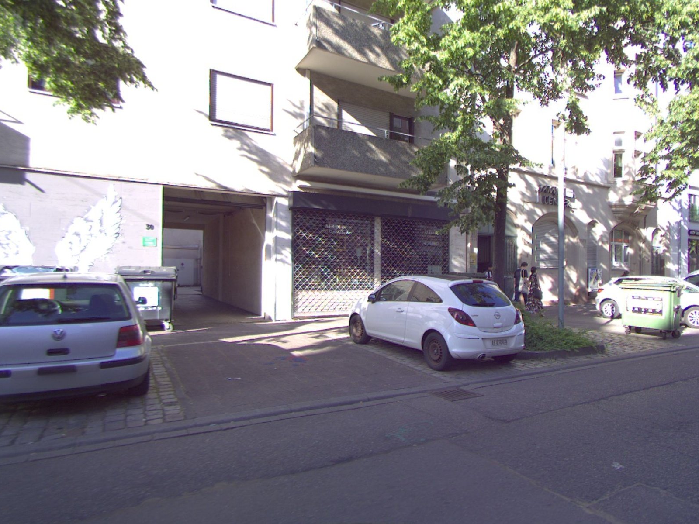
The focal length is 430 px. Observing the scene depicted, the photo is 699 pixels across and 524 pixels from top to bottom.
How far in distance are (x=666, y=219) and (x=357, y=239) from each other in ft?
63.3

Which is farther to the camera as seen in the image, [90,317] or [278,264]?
[278,264]

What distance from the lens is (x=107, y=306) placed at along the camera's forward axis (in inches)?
184

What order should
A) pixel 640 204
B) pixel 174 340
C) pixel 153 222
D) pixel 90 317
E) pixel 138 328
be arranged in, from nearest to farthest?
pixel 90 317
pixel 138 328
pixel 174 340
pixel 153 222
pixel 640 204

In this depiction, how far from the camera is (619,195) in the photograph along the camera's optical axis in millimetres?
19630

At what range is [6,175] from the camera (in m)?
9.52

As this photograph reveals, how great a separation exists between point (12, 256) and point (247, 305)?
6.48 meters

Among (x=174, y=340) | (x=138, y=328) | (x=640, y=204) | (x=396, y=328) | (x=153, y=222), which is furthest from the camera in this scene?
(x=640, y=204)

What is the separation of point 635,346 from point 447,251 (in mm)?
7350

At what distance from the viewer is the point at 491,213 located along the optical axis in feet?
32.7

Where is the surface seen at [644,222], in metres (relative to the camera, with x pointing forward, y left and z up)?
(21.47, -15.14, 1.93)

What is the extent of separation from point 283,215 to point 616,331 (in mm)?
9291

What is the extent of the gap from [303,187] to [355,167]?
5.76 feet

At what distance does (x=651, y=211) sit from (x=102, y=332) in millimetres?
25351

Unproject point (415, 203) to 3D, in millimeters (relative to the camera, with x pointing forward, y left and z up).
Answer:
(14159, -2187, 1857)

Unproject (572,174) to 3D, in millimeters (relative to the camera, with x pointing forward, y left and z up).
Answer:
(18791, -9942, 3764)

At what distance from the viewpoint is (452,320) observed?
6.47 metres

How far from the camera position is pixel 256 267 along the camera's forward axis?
13.6 m

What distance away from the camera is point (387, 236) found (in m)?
14.0

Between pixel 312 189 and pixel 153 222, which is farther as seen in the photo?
pixel 312 189

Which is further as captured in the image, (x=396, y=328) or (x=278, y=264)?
(x=278, y=264)

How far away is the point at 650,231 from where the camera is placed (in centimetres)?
2257

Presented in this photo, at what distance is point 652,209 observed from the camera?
21784mm
